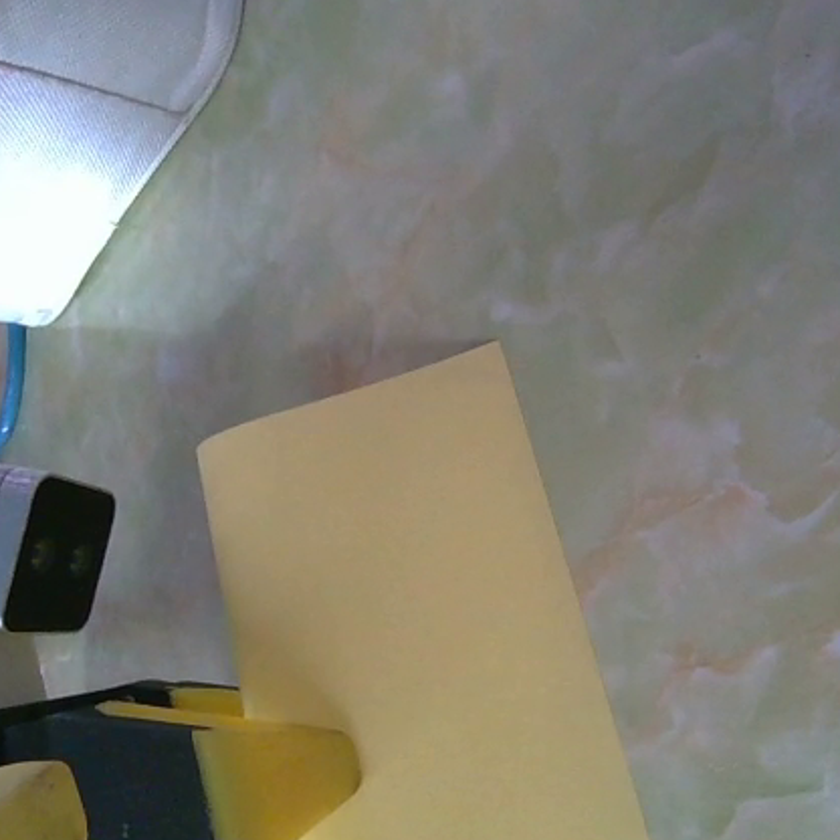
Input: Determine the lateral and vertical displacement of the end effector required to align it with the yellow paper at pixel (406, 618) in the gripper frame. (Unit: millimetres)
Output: Left 15 millimetres and down 48 millimetres
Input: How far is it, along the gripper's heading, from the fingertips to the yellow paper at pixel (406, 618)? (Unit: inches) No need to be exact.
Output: 4 inches
